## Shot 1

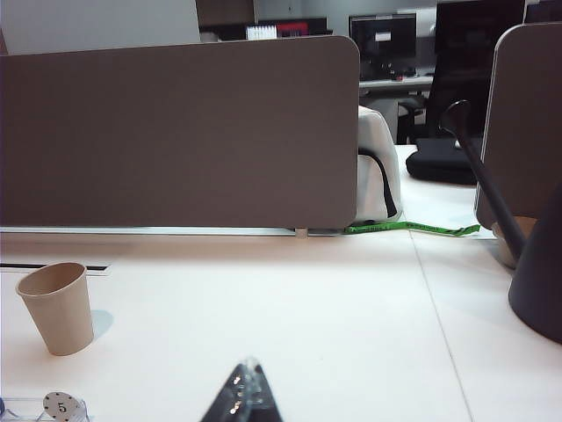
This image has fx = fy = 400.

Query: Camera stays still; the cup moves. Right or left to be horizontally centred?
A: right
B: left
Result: A: right
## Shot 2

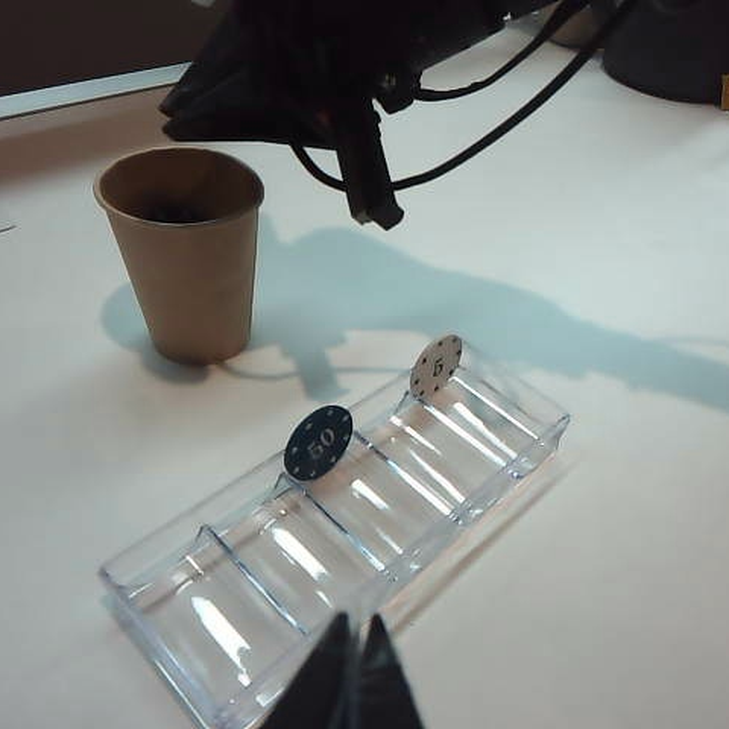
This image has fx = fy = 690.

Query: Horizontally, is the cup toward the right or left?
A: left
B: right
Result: A: left
